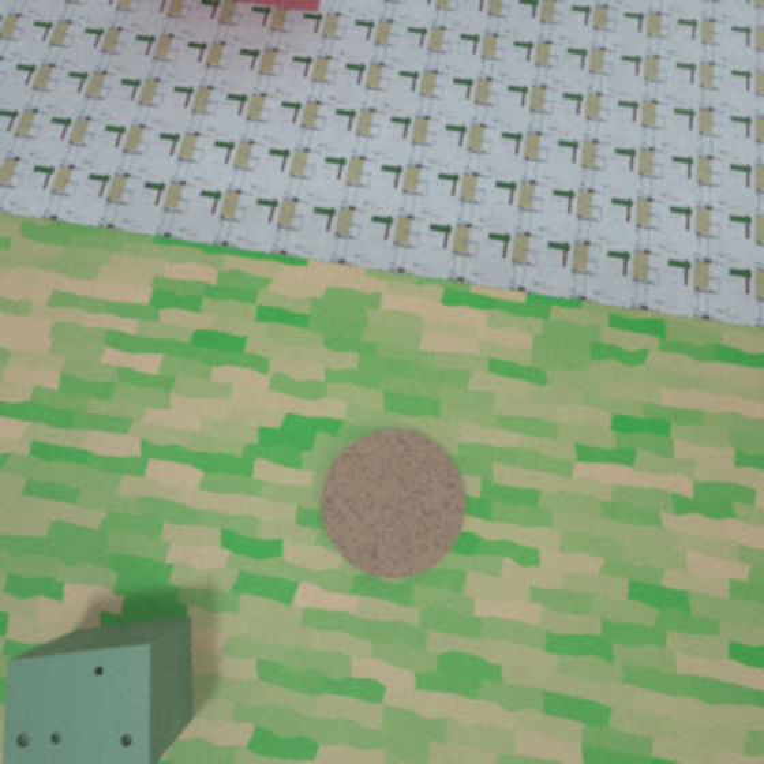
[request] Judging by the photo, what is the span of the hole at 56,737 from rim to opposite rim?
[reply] 5 mm.
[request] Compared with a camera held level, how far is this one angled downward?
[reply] 77°.
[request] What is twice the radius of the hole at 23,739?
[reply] 6 mm.
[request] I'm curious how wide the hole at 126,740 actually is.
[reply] 6 mm.
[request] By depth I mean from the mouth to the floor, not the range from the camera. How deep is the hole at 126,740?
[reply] 4 mm.
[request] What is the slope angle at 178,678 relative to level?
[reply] 90°.
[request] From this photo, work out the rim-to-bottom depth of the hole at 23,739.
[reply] 3 mm.
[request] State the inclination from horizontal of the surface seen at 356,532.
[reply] 0°.
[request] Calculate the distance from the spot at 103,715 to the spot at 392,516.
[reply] 175 mm.
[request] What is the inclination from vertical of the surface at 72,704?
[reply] 90°.
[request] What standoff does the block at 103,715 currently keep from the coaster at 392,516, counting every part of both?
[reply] 95 mm.
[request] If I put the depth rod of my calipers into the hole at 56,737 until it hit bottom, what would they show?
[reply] 3 mm.
